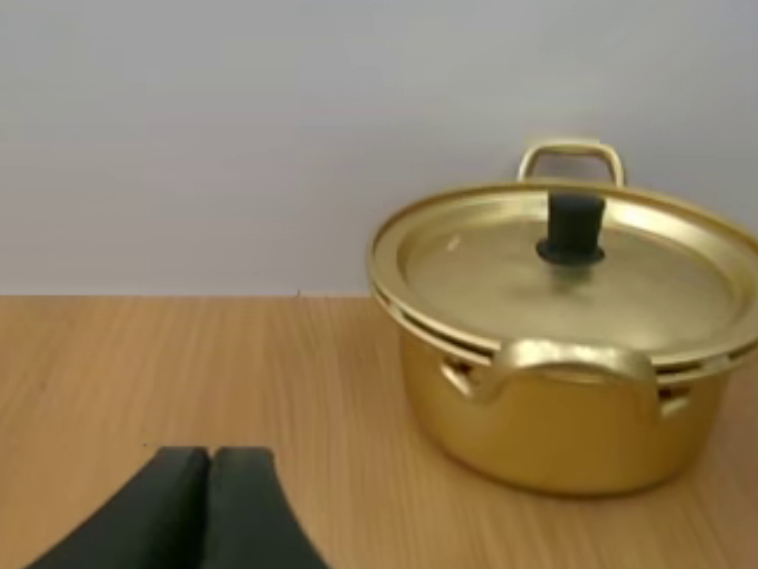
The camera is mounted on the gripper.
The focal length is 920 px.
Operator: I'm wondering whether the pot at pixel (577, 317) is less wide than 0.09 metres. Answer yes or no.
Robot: No
